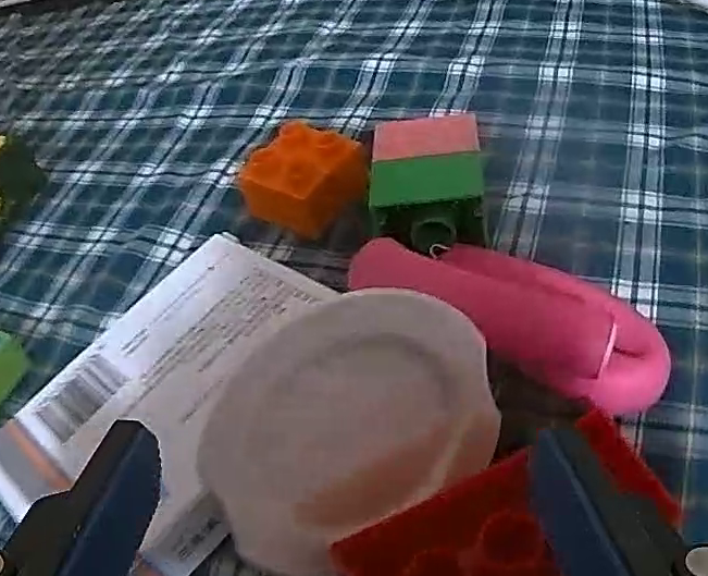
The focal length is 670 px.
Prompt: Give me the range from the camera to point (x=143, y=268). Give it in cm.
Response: 22.8 cm

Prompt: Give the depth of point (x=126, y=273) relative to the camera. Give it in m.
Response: 0.226 m

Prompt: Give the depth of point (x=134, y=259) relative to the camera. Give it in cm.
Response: 23.0 cm

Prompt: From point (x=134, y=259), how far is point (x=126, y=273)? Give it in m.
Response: 0.006 m

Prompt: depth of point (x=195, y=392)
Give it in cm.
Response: 16.2 cm

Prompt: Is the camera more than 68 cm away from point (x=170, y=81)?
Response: no

